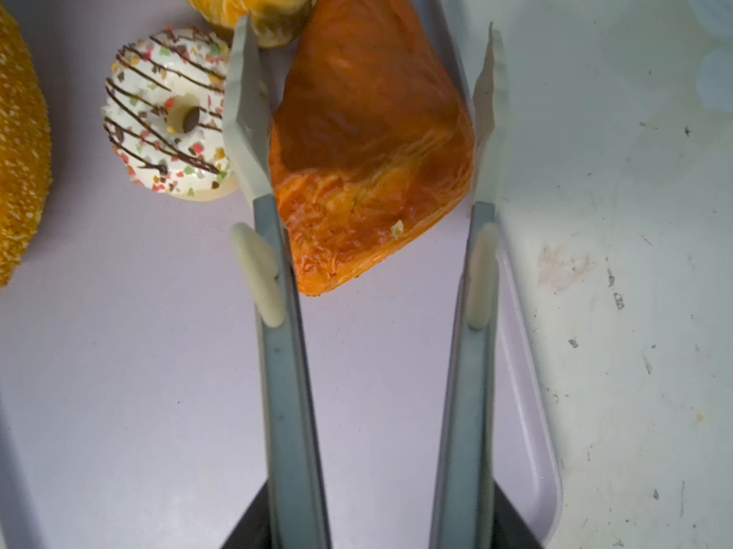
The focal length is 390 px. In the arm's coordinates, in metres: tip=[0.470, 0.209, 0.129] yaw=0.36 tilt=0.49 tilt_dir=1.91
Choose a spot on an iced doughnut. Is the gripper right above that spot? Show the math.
Iced doughnut: pixel (162, 109)
Spot straight below the gripper: (367, 380)
Error right in the image ≈ -0.088 m
Error up in the image ≈ 0.118 m
Image right, in the arm's axes = (cos(yaw), sin(yaw)) = (cos(0.36), sin(0.36)) = (0.936, 0.352)
Image up, in the arm's axes = (-sin(yaw), cos(yaw)) = (-0.352, 0.936)
Move = error right × image right + error up × image up = -0.088 × (0.936, 0.352) + 0.118 × (-0.352, 0.936) = (-0.124, 0.079) m
Goal = tip + move = (0.470, 0.209) + (-0.124, 0.079) = (0.346, 0.288) m
Distance to move = √((-0.124)² + 0.079²) = 0.147 m
Lined up (within 0.02 m)? 0.147 ≥ 0.02, so no
